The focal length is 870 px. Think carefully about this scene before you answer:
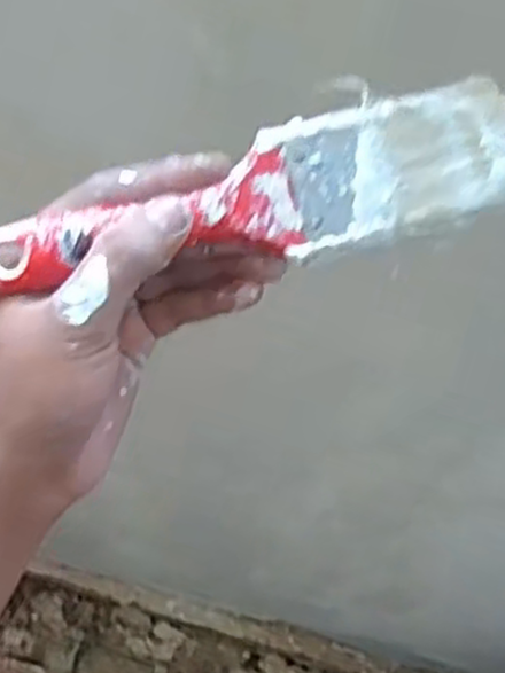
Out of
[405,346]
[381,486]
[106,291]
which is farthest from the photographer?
[381,486]

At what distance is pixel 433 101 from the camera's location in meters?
0.34

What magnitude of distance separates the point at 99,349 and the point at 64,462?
4.8 centimetres

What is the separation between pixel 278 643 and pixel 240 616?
0.300ft

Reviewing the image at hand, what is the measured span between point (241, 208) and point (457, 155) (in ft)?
0.27

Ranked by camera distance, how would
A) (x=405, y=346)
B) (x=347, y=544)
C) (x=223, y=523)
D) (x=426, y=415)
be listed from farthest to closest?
(x=223, y=523)
(x=347, y=544)
(x=426, y=415)
(x=405, y=346)

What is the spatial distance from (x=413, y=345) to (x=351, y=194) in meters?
0.36

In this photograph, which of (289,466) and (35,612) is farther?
(35,612)

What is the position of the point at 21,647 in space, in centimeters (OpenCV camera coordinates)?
(-43.6, 59.0, 157.4)

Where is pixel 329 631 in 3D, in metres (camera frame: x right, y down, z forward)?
(0.134, 0.519, 1.529)

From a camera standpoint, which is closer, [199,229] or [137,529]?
[199,229]

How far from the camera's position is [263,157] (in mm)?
321

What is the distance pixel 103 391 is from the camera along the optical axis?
12.25 inches

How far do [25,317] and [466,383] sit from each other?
46.9 centimetres

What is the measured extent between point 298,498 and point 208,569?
403 millimetres

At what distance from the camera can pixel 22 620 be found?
1.59 meters

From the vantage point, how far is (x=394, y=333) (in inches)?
26.38

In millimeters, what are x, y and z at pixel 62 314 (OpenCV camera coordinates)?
(-65, -7, 294)

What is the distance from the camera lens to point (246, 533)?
3.913ft

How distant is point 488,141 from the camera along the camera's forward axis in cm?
33.8

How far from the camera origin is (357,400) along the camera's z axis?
0.79 m

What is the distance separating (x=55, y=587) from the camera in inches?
63.38
